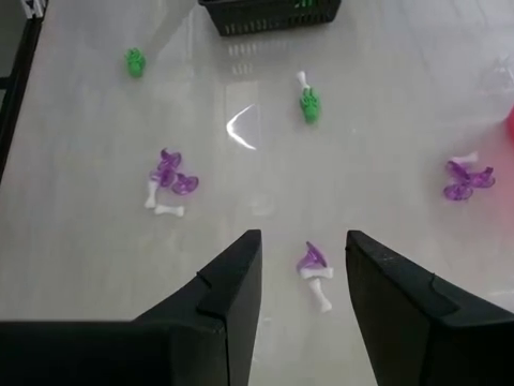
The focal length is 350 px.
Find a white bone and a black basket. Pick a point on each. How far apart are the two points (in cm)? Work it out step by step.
White bone: pixel (177, 210), depth ≈ 29.7 cm
Black basket: pixel (241, 16), depth ≈ 36.2 cm
Difference in the image plane ≈ 20.4 cm
Depth difference = 36.2 − 29.7 = 6.5 cm
Straight-line distance = √(difference in the image plane² + depth difference²) = √(20.4² + 6.5²) = 21.4 cm
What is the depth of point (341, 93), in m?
0.349
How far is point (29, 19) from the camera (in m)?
0.423
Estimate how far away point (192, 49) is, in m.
0.387
